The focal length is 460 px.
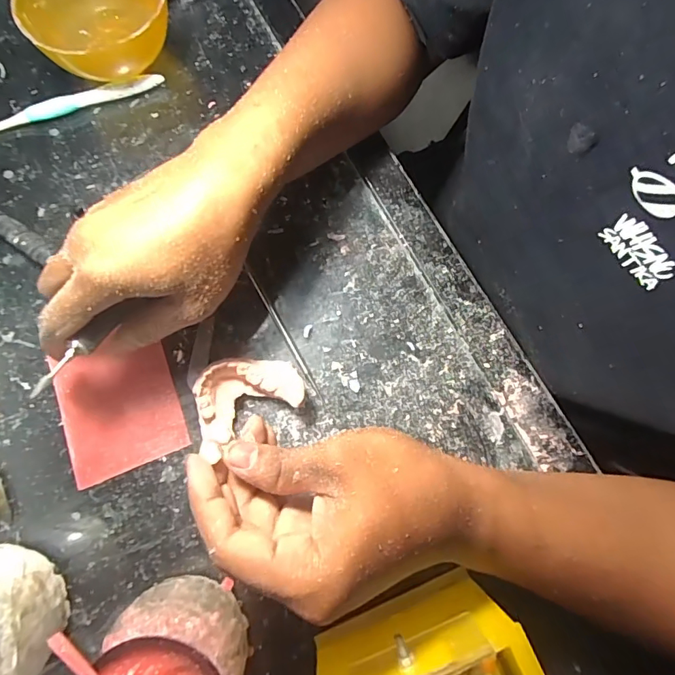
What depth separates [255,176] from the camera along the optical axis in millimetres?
243

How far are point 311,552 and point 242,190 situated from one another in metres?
0.18

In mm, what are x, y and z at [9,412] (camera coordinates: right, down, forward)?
(-226, 50, 313)

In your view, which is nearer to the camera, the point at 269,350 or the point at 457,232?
the point at 269,350

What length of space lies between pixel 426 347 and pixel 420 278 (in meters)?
0.05

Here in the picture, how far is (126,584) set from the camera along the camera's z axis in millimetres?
300

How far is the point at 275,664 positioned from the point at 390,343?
0.686 feet

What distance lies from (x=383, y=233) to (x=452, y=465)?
183 mm

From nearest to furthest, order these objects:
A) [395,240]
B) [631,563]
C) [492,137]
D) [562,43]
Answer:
[562,43]
[631,563]
[492,137]
[395,240]

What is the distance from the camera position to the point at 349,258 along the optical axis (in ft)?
1.14

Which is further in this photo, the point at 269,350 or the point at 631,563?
the point at 269,350

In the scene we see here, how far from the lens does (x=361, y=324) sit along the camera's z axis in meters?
0.34

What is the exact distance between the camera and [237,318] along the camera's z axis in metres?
0.33

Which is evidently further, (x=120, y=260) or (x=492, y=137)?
(x=492, y=137)

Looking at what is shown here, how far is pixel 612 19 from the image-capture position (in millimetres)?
198

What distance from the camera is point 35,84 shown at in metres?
0.35

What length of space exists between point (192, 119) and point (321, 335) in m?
0.21

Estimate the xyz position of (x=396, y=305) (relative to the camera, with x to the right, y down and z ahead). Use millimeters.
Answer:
(43, -26, 343)

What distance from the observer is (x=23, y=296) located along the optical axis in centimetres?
32.6

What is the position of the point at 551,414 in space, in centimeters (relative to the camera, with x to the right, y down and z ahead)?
(14.9, 5.0, 33.8)

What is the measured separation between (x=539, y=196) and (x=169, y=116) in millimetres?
296

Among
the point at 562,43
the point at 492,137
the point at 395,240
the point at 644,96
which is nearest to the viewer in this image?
the point at 644,96

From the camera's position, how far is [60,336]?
247 millimetres
